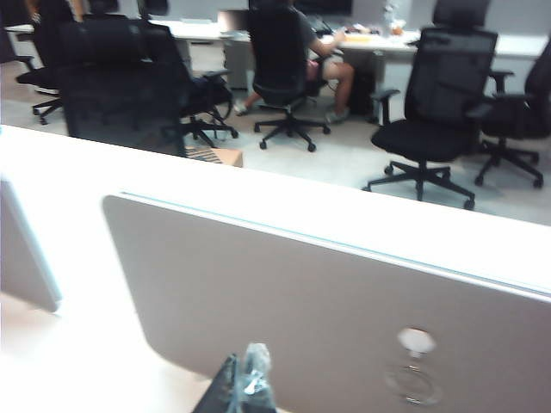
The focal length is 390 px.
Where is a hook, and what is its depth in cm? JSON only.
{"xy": [417, 342], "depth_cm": 40.9}
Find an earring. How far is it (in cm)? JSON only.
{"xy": [413, 382], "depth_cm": 44.8}
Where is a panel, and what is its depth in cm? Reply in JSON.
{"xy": [284, 311], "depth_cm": 47.2}
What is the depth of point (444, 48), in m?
2.351
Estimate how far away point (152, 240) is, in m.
0.509
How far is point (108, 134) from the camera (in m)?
1.461
